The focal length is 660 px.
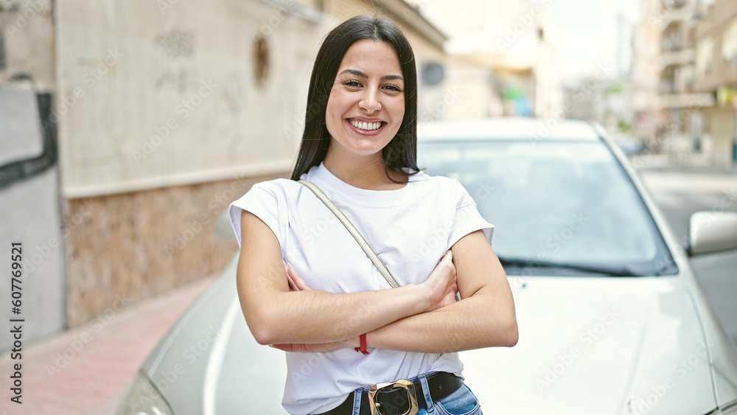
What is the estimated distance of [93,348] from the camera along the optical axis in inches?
190

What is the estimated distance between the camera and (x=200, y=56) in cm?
666

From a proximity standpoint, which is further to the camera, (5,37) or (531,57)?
(531,57)

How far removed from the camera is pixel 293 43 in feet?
30.2

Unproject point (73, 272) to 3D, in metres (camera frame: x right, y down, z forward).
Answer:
(-2.24, 0.49, 4.97)

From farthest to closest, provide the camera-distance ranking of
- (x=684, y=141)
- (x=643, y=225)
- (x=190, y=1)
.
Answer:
(x=684, y=141) > (x=190, y=1) > (x=643, y=225)

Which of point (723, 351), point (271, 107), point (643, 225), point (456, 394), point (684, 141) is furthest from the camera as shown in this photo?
point (684, 141)

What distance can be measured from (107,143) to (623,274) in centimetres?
426

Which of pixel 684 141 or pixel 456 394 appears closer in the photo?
pixel 456 394

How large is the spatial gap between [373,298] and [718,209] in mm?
13228

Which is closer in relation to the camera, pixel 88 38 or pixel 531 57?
pixel 88 38

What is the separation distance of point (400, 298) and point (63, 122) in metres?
4.21

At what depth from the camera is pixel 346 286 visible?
1.47 meters

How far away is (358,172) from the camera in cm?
159

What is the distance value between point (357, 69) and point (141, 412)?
1249 millimetres

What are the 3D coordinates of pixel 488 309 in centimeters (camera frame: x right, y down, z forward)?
(27, 23, 146)

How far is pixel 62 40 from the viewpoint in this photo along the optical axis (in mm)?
4777

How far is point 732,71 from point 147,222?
27.7 metres

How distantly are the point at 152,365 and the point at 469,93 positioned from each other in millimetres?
25452

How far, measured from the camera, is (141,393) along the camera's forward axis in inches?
83.0

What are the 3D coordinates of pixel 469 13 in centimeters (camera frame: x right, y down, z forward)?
(447, -860, 2914)

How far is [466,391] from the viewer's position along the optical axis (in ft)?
4.94

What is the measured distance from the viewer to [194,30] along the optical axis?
258 inches
